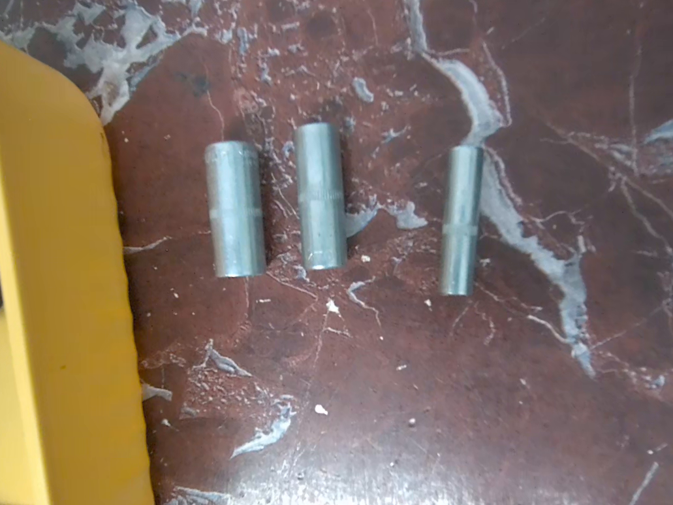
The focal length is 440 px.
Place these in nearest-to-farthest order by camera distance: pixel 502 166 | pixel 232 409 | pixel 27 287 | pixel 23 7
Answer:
1. pixel 27 287
2. pixel 502 166
3. pixel 232 409
4. pixel 23 7

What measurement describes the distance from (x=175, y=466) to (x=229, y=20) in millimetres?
181

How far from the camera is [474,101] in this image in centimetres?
16.1

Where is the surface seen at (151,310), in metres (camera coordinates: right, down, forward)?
(-0.084, 0.025, 0.196)

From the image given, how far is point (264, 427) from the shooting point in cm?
18.3

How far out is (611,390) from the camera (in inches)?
5.91

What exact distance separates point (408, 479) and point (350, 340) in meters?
0.06

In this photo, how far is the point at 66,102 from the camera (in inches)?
6.74

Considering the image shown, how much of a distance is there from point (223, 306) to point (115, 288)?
4.6 centimetres

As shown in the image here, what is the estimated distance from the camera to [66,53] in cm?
20.4

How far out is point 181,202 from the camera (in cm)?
19.1

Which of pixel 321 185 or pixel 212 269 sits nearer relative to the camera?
pixel 321 185

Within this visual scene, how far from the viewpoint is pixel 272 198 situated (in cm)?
18.1

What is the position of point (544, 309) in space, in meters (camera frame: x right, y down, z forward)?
(0.073, 0.019, 0.155)

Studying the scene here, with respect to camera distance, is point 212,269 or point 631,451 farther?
point 212,269

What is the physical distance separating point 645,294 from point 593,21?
0.277 feet

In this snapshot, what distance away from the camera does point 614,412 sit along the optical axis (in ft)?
0.49

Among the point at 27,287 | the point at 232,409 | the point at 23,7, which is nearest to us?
the point at 27,287

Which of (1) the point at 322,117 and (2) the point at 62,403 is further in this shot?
(1) the point at 322,117

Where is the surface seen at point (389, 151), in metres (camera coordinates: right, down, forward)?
(0.019, -0.034, 0.169)

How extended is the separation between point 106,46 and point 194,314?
11.4cm

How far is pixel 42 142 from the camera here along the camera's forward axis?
0.15 metres

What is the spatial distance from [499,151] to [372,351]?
0.08 m
